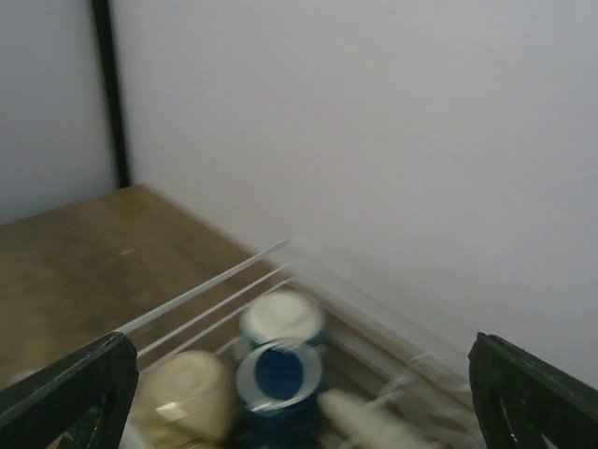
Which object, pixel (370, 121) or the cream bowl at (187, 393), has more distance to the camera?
pixel (370, 121)

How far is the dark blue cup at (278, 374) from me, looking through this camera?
350mm

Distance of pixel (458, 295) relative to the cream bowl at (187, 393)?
331mm

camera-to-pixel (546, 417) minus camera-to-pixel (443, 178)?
-341mm

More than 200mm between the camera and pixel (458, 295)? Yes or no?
yes

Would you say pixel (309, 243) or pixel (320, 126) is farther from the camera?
pixel (309, 243)

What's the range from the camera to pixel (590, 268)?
352mm

